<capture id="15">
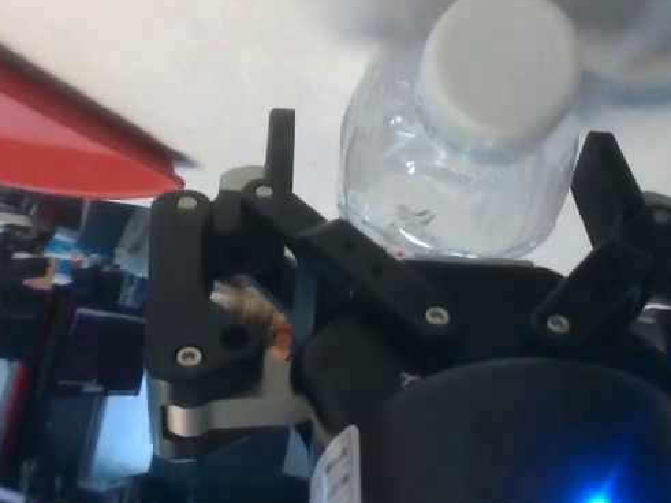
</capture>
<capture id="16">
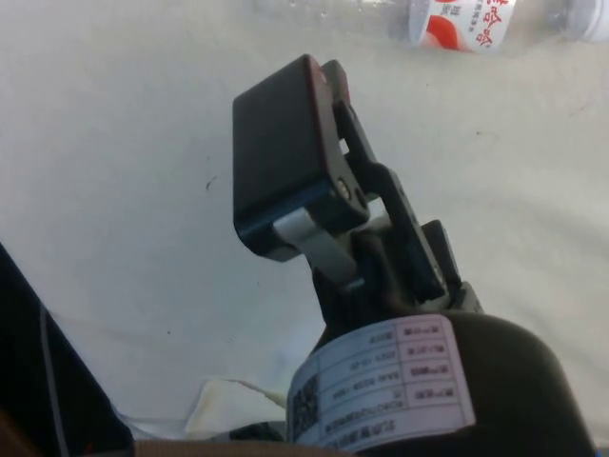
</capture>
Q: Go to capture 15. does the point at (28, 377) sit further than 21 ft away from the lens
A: No.
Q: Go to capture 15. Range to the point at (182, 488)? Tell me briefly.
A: The depth is 16.0 ft.
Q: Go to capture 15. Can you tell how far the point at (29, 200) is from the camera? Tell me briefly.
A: It's about 7.5 ft away.
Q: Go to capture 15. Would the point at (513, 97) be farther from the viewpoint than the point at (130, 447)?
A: No.
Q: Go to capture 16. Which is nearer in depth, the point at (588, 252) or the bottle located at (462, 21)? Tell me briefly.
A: The bottle located at (462, 21) is closer.
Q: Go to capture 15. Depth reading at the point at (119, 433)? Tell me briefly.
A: Around 15.8 ft.
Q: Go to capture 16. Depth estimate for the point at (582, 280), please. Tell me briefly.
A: 1.8 ft, roughly.
